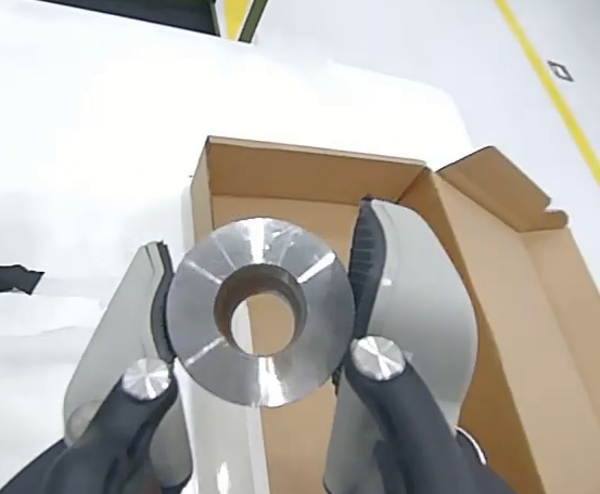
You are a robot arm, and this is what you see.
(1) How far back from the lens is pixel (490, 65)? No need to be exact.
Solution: 2036mm.
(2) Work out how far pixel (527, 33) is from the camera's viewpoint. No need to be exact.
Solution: 2335mm.
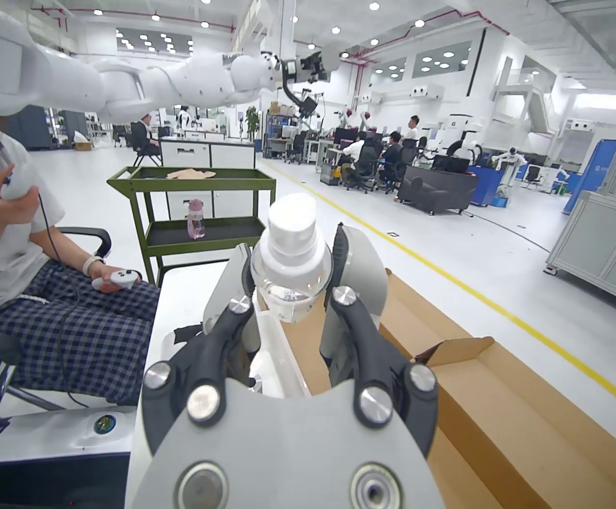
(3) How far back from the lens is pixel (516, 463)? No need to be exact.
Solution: 251mm.
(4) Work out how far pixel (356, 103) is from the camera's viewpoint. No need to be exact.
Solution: 5794mm.
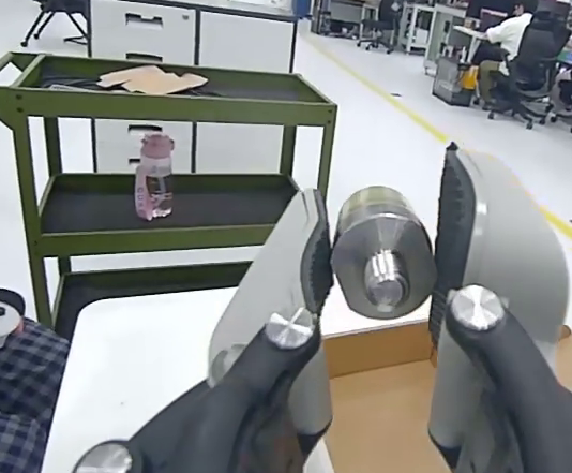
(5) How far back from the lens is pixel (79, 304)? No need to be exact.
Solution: 1480mm.
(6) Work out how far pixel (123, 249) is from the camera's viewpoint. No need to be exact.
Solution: 1237mm.
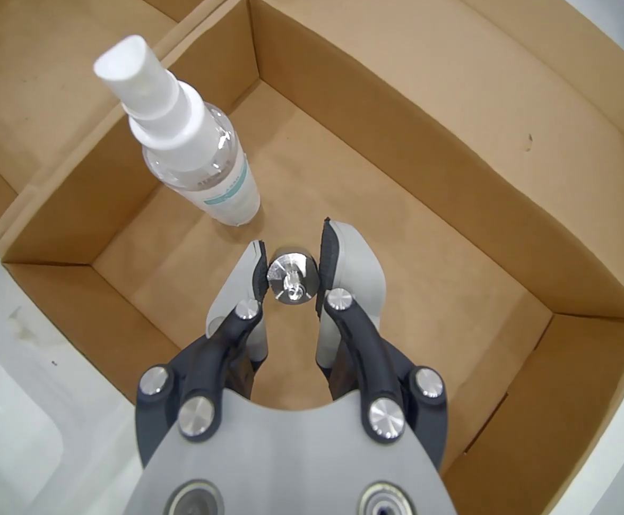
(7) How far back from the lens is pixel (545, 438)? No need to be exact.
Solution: 153mm.
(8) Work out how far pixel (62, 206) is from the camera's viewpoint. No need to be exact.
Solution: 134mm.
